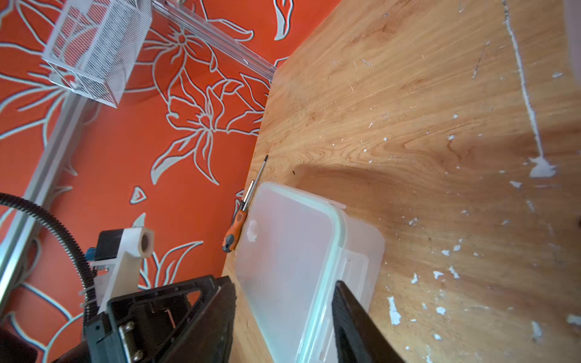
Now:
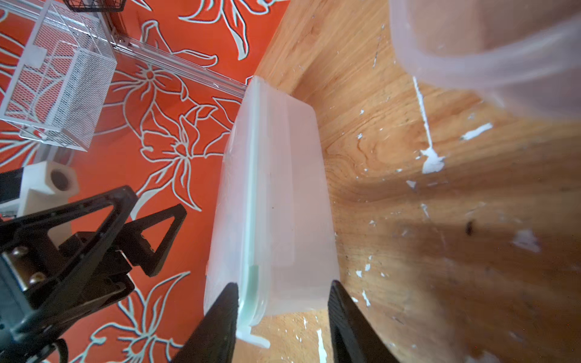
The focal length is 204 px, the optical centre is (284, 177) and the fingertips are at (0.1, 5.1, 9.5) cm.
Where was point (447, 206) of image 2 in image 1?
[556, 205]
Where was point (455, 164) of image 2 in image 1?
[568, 172]
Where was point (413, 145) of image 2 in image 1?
[520, 153]
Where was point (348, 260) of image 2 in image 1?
[431, 241]
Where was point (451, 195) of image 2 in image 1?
[561, 196]
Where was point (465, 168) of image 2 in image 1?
[580, 177]
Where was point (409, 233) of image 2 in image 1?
[510, 222]
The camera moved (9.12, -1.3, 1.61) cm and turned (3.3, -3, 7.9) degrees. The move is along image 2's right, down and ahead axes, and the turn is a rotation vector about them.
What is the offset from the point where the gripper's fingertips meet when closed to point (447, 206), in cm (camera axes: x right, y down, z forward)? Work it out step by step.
Same point in image 1: (556, 205)
Lens distortion: small
Corrected for the turn = (556, 205) rotated by (-3.3, 3, -7.9) degrees = (592, 178)
Parallax in x = 592 - 447 = 145 px
Pixels from centre = 592 - 284 = 308 px
Depth = (focal length * move right - pixels from centre * move ahead) / parallax = (204 * 9.12 - 308 * 1.61) / 145 = (1860.48 - 495.88) / 145 = 1364.6 / 145 = 9.4 cm
Right of the camera = (x - centre x) * depth / focal length = (447 - 284) * 9.4 / 204 = 7.5 cm
Down from the camera = (y - centre y) * depth / focal length = (206 - 177) * 9.4 / 204 = 1.3 cm
From the fingertips = (right, down, depth) - fingertips = (7.5, 1.3, 9.4) - (0.1, 5.1, 9.5) = (7.4, -3.8, -0.1) cm
Between the fingers? no
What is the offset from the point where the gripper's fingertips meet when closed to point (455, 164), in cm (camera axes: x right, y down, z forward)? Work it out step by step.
Same point in image 1: (568, 172)
Lens distortion: small
Corrected for the turn = (568, 172) rotated by (-3.3, 3, -7.9) degrees = (597, 141)
Parallax in x = 597 - 455 = 142 px
Pixels from centre = 597 - 284 = 313 px
Depth = (focal length * move right - pixels from centre * move ahead) / parallax = (204 * 9.12 - 313 * 1.61) / 142 = (1860.48 - 503.93) / 142 = 1356.55 / 142 = 9.6 cm
Right of the camera = (x - centre x) * depth / focal length = (455 - 284) * 9.6 / 204 = 8.0 cm
Down from the camera = (y - centre y) * depth / focal length = (164 - 177) * 9.6 / 204 = -0.6 cm
From the fingertips = (right, down, depth) - fingertips = (8.0, -0.6, 9.6) - (0.1, 5.1, 9.5) = (7.9, -5.7, 0.1) cm
Between the fingers? no
